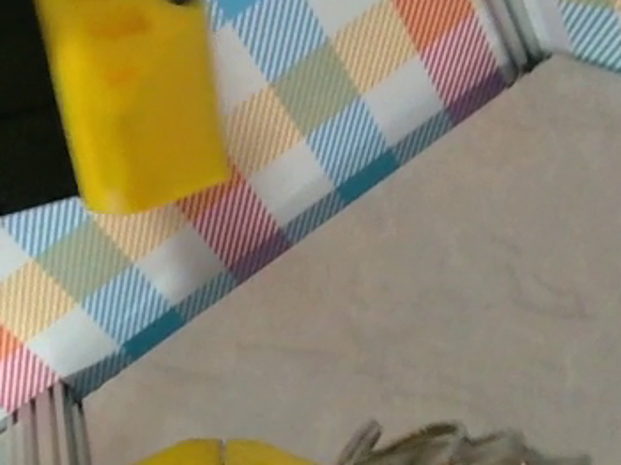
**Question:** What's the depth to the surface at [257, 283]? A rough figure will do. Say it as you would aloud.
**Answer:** eighty-two centimetres

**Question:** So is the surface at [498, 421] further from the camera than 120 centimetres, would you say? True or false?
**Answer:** false

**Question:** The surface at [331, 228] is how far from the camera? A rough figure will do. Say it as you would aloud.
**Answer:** eighty-three centimetres

